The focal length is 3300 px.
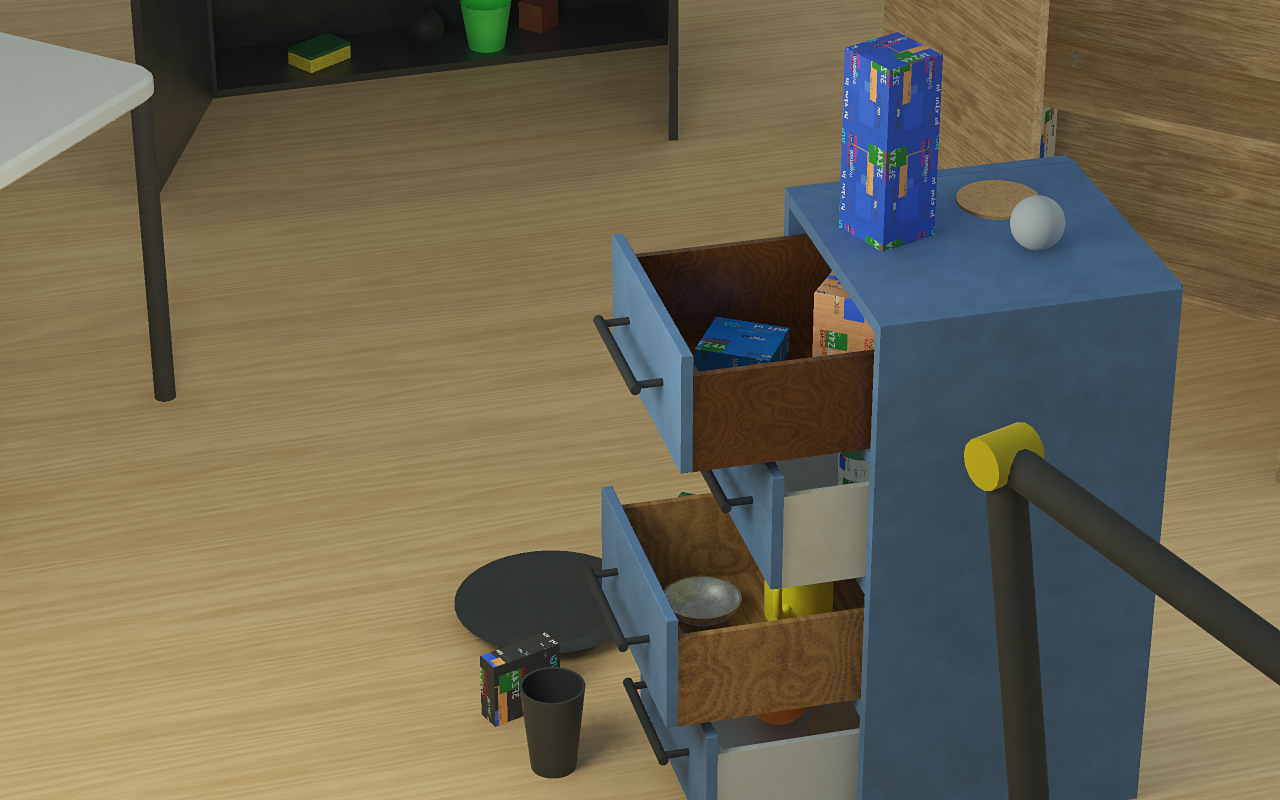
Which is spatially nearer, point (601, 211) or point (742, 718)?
point (742, 718)

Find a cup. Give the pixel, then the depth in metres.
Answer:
(552, 719), 3.540 metres

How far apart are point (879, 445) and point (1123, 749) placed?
50.9 cm

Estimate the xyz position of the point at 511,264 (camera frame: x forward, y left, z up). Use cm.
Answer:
(465.8, 18.2, 19.1)

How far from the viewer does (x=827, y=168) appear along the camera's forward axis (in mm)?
4931

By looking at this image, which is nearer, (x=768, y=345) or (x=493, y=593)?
(x=768, y=345)

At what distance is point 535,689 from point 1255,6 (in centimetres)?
158.4

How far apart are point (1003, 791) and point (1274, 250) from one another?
4.619 feet

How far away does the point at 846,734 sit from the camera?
3.45 meters

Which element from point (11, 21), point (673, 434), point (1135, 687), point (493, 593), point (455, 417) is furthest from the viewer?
point (11, 21)

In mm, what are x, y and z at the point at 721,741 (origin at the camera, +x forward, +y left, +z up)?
(3617, -89, -375)

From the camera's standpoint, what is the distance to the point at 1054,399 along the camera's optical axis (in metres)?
3.28

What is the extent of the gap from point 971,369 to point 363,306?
149.5 cm

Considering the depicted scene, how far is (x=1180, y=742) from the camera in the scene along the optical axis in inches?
143.59

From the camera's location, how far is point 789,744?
11.266ft

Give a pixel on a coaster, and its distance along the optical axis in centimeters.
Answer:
[992,198], 342.1 centimeters

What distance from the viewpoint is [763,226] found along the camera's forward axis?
4.76 meters

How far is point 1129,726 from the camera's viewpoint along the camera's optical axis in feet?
11.50

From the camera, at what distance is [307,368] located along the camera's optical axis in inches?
172.98
